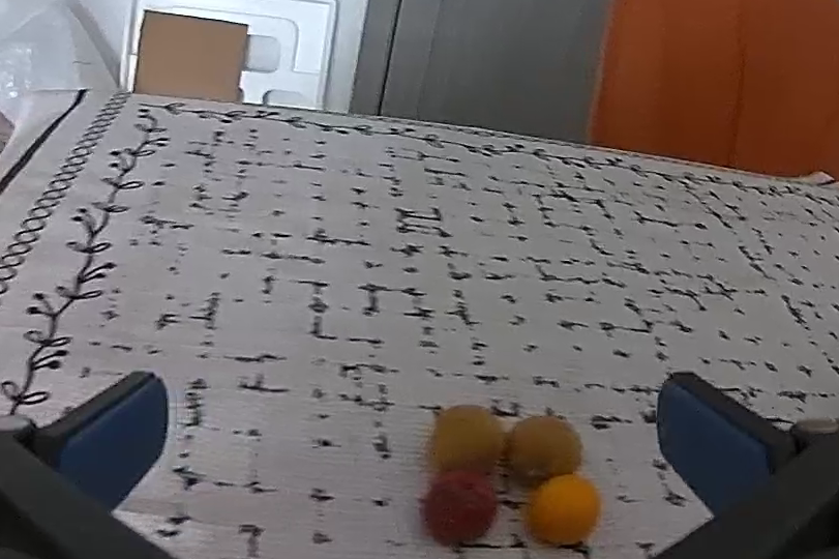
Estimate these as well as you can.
Edge to edge, how wide is the red fruit seen at (461, 502)? -> 0.9 inches
